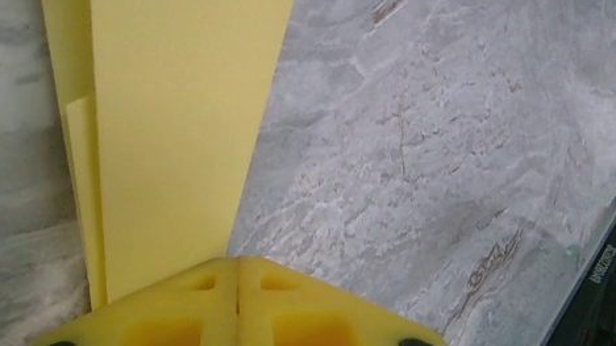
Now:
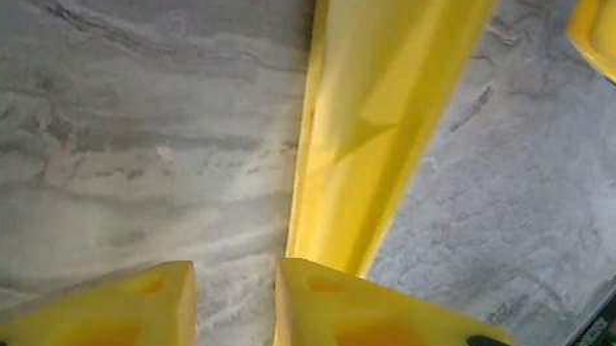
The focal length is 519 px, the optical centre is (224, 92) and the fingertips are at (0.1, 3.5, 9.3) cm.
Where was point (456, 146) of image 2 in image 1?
[386, 43]
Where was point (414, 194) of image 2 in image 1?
[338, 111]
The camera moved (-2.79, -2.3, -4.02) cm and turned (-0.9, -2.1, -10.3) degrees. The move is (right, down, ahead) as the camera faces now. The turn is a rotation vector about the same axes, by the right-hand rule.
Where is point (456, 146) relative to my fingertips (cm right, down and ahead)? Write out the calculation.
Same point in image 1: (386, 43)
Lens distortion: small
Without the rotation = (386, 43) rotated by (0.9, 2.1, 10.3) degrees = (414, 66)
Disparity in y = 66 - 146 = -80 px
Pixels from centre = 66 - 92 = -26 px
Depth = (focal length × move down - pixels from centre × move ahead) / disparity = (519 × (-2.3) - (-26) × (-4.02)) / (-80) = (-1193.7 - 104.52) / (-80) = -1298.22 / (-80) = 16.2 cm
Right of the camera = (x - centre x) × depth / focal length = (456 - 224) × 16.2 / 519 = 7.2 cm
Down from the camera = (y - centre y) × depth / focal length = (146 - 92) × 16.2 / 519 = 1.7 cm
From the fingertips = (right, down, depth) - fingertips = (7.2, 1.7, 16.2) - (0.1, 3.5, 9.3) = (7.1, -1.8, 6.9) cm
Is that point where the fingertips would close? no
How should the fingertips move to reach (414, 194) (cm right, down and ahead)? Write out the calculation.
Same point in image 1: (338, 111)
Lens distortion: small
Without the rotation = (338, 111) rotated by (0.9, 2.1, 10.3) degrees = (353, 125)
Disparity in y = 125 - 194 = -69 px
Pixels from centre = 125 - 92 = 33 px
Depth = (focal length × move down - pixels from centre × move ahead) / disparity = (519 × (-2.3) - 33 × (-4.02)) / (-69) = (-1193.7 - (-132.66)) / (-69) = -1061.04 / (-69) = 15.4 cm
Right of the camera = (x - centre x) × depth / focal length = (414 - 224) × 15.4 / 519 = 5.6 cm
Down from the camera = (y - centre y) × depth / focal length = (194 - 92) × 15.4 / 519 = 3.0 cm
From the fingertips = (right, down, depth) - fingertips = (5.6, 3.0, 15.4) - (0.1, 3.5, 9.3) = (5.5, -0.5, 6.1) cm
Is that point where the fingertips would close? no
